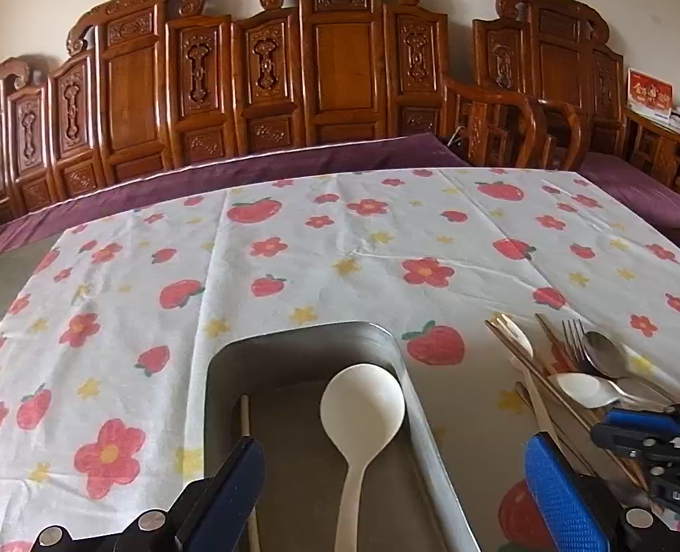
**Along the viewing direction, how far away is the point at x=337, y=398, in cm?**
Roughly 25.0 cm.

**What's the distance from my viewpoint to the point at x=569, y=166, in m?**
Its depth is about 0.793 m.

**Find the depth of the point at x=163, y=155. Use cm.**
Estimated at 118.8 cm.

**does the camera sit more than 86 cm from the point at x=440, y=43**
Yes.

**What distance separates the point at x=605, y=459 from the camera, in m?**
I'd estimate 0.207 m.

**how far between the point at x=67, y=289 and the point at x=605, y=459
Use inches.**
I'd say 24.3 in.

